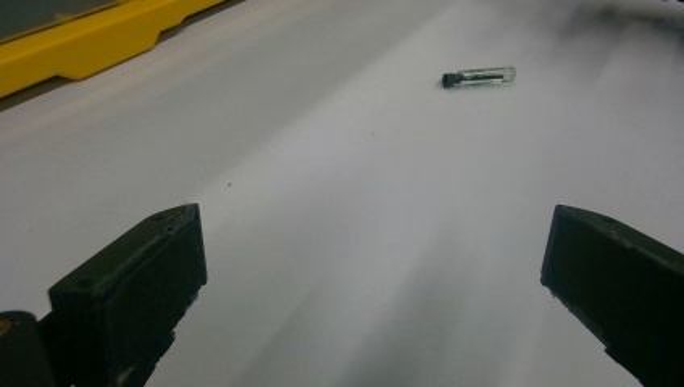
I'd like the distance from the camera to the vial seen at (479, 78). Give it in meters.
About 0.230 m from the camera.
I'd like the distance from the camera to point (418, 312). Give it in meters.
About 0.139 m from the camera.
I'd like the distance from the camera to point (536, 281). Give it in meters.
About 0.152 m from the camera.
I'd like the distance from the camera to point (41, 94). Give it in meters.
About 0.193 m from the camera.
